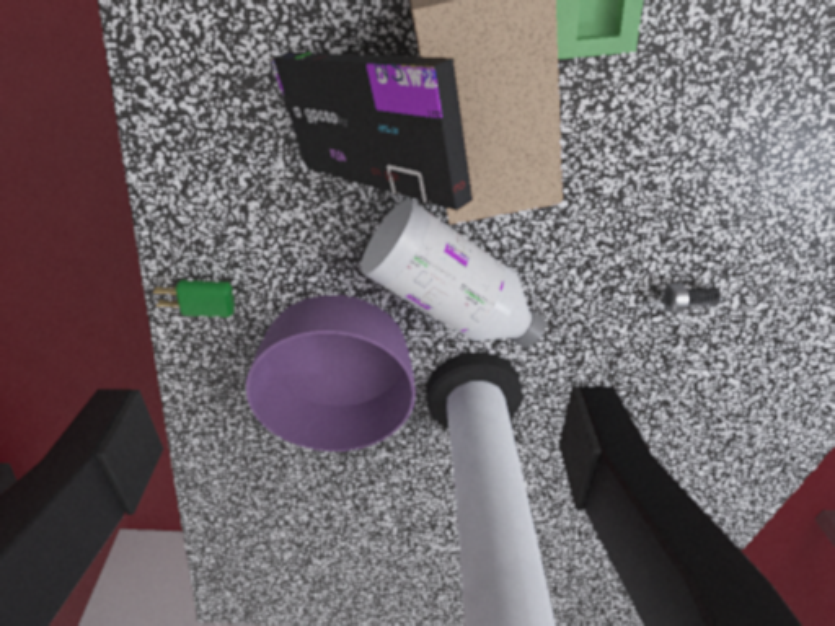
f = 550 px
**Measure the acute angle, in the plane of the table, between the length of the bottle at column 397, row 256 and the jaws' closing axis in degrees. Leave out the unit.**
38

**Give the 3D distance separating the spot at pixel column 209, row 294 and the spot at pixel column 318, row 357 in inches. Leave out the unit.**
4

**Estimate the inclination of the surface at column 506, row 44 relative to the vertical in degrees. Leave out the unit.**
90

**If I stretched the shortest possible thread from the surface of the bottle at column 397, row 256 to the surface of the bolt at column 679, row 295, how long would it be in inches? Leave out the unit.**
4

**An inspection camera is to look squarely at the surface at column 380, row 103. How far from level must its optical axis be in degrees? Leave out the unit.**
42

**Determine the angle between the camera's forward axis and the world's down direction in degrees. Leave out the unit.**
36

